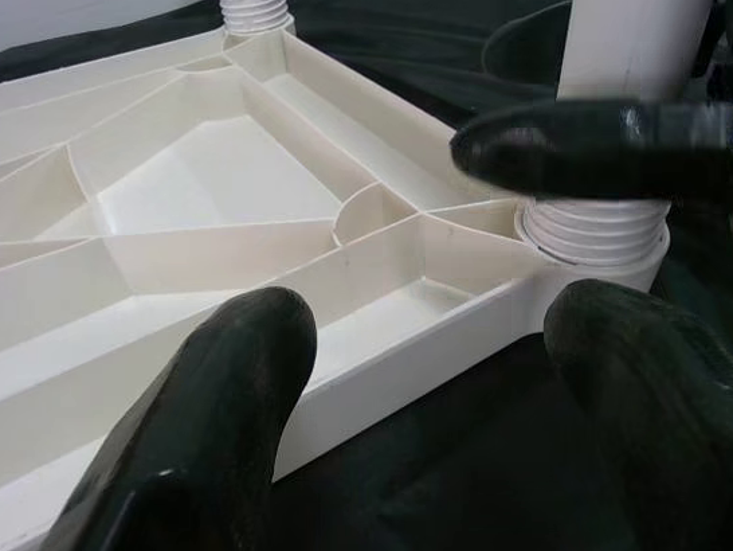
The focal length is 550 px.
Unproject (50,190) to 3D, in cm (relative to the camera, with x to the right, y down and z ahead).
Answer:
(-15.4, -4.1, 27.1)

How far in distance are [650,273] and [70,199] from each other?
27.1 centimetres

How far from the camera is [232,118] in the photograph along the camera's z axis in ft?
1.18

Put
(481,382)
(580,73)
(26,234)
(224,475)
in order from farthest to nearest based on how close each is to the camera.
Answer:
(26,234) → (481,382) → (580,73) → (224,475)

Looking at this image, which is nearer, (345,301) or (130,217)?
(345,301)

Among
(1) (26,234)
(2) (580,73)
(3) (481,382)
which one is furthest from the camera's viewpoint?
(1) (26,234)

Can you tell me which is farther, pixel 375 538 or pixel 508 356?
pixel 508 356

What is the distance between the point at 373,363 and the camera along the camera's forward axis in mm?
157

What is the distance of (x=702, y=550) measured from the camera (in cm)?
6.0

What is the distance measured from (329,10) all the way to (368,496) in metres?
0.41

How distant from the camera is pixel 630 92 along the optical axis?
0.14m

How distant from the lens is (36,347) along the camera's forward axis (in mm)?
214

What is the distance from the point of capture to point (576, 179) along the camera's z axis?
0.14 m

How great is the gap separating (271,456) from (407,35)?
384 mm

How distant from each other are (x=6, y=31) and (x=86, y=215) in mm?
214

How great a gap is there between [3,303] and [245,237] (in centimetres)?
9.1

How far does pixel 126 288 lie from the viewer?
228 millimetres

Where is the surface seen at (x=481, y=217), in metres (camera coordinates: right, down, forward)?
(0.043, -0.022, 0.204)

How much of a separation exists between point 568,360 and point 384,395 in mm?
89

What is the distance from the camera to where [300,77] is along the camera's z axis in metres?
0.39

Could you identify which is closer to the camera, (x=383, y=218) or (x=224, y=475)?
(x=224, y=475)

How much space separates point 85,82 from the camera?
0.34 metres

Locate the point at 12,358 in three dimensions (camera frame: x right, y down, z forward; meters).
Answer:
(-0.135, 0.032, 0.212)
